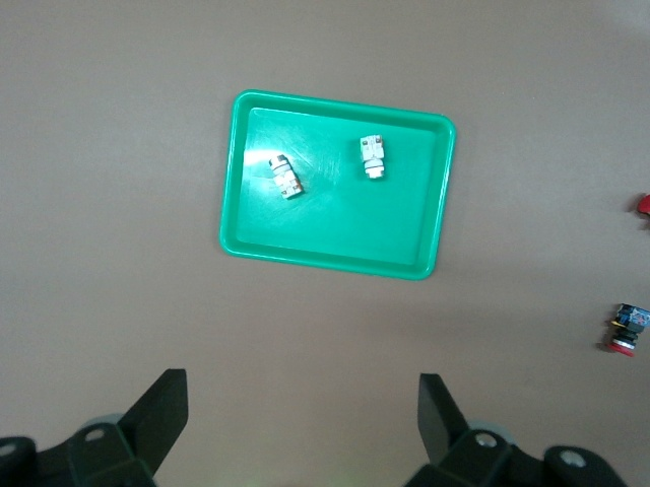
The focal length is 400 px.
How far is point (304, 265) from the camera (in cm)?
61.6
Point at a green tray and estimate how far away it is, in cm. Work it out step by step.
Location: (335, 223)
Edges: (226, 171), (445, 200)
Size in the image = sqrt((445 - 226)^2 + (200 - 171)^2) = 221 px
True size ≈ 33.6 cm
Depth = focal length * true size / size in the image = 400 * 33.6 / 221 = 60.8 cm
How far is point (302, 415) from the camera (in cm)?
67.1
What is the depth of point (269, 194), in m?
0.625
